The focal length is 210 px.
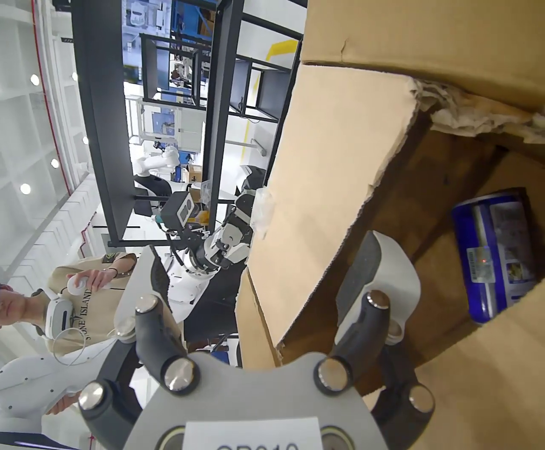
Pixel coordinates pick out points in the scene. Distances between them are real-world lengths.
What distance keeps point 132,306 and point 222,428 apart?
5.7cm

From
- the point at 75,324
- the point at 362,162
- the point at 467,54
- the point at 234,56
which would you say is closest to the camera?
the point at 467,54

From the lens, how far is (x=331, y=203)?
0.124m

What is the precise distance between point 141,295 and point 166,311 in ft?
0.051

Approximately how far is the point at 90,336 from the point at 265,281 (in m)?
0.801

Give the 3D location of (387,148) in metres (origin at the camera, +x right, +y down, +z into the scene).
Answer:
(0.052, -0.031, 0.086)

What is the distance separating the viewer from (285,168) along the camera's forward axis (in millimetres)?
176

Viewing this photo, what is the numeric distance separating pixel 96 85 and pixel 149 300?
0.627 meters

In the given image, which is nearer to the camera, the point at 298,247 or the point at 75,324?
the point at 298,247

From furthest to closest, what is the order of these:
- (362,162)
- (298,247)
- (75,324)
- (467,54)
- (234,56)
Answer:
(75,324), (234,56), (298,247), (362,162), (467,54)

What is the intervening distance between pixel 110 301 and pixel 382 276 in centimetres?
90.3

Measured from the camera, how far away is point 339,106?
113mm

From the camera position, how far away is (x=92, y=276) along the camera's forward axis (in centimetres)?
70.6

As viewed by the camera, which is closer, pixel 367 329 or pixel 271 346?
pixel 367 329

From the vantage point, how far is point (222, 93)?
511 mm

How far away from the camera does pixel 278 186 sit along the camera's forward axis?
0.628 feet

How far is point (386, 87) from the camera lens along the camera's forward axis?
0.086 m

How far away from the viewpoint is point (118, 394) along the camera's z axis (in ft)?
0.202

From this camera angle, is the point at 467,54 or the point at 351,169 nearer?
the point at 467,54

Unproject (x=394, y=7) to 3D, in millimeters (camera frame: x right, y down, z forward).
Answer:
(54, -88, 75)

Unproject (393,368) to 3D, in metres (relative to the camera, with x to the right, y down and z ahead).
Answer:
(0.045, 0.052, 0.070)

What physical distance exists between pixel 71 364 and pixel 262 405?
598mm

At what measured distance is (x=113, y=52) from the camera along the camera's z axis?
21.09 inches
